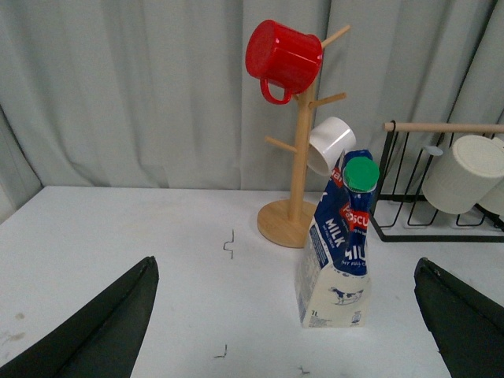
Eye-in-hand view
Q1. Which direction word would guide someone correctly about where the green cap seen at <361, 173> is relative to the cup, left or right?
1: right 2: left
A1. 1

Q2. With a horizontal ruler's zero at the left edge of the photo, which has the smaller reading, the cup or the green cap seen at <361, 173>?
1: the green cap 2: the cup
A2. 2

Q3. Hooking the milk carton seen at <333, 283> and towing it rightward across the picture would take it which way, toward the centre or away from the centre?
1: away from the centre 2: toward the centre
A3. 1

